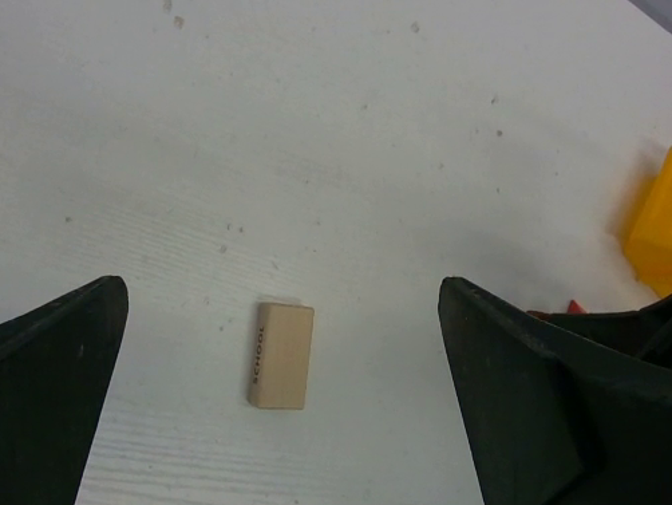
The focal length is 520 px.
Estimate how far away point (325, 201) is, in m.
0.339
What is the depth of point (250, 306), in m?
0.308
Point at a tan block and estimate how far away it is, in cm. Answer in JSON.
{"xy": [280, 355], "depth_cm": 29.9}
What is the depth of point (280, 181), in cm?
32.6
